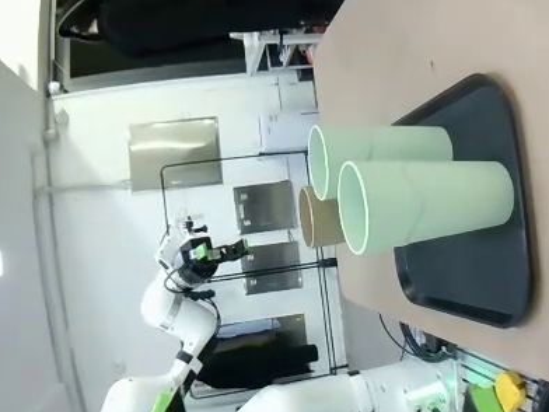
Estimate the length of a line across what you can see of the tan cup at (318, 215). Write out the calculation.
True size ≈ 7.2 cm
Edge pixels: (314, 192), (324, 246)
Size in pixels = √((324 − 314)² + (246 − 192)²) = 55 px
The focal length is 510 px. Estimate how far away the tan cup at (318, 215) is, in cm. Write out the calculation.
Distance = focal length × true size ÷ size in pixels = 510 × 7.2 ÷ 55 = 66.8 cm
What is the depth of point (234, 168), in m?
4.170
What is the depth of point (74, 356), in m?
3.988
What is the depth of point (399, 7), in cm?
65.0
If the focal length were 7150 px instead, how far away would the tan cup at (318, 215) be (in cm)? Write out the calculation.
Distance = focal length × true size ÷ size in pixels = 7150 × 7.2 ÷ 55 = 936.0 cm
